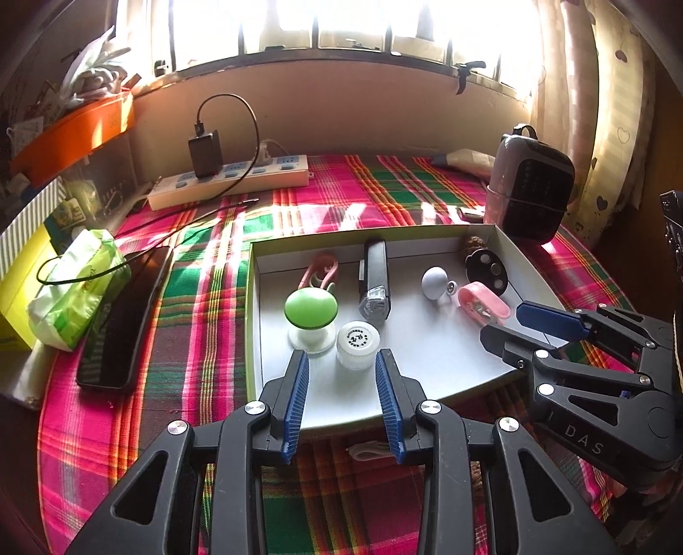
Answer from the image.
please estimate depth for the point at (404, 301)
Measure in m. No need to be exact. I'd say 0.21 metres.
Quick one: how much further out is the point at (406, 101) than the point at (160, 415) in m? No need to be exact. About 0.29 metres further away.
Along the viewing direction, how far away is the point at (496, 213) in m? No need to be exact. Depth: 0.26 metres.
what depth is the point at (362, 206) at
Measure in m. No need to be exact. That's 0.31 metres.
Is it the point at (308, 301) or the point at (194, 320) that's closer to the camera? Pretty sure it's the point at (308, 301).
